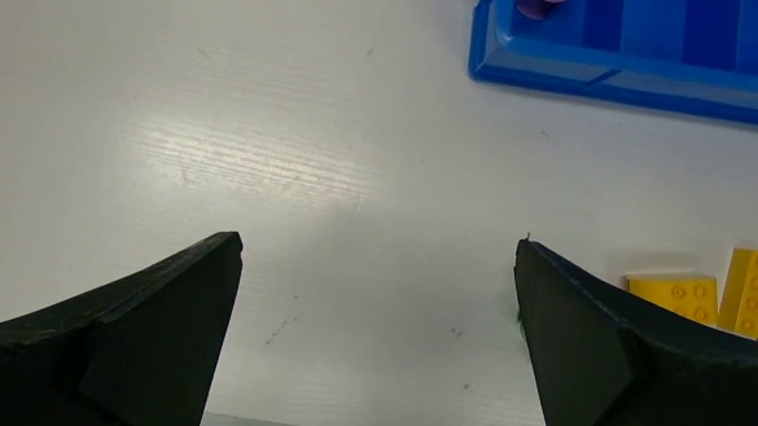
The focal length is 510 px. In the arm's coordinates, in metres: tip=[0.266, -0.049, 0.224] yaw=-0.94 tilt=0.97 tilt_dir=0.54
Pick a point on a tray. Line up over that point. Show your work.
Tray: at (629, 86)
Where the gripper would land: (347, 239)
Gap right in the image ≈ 0.191 m
Gap up in the image ≈ 0.107 m
Image right, in the arm's axes = (cos(yaw), sin(yaw)) = (cos(-0.94), sin(-0.94)) = (0.590, -0.808)
Image up, in the arm's axes = (-sin(yaw), cos(yaw)) = (0.808, 0.590)
Move = gap right × image right + gap up × image up = 0.191 × (0.590, -0.808) + 0.107 × (0.808, 0.590) = (0.199, -0.091) m
Goal = tip + move = (0.266, -0.049) + (0.199, -0.091) = (0.465, -0.140) m
Distance to move = √(0.199² + (-0.091)²) = 0.219 m
Lined up already (within 0.02 m)? 0.219 ≥ 0.02, so no
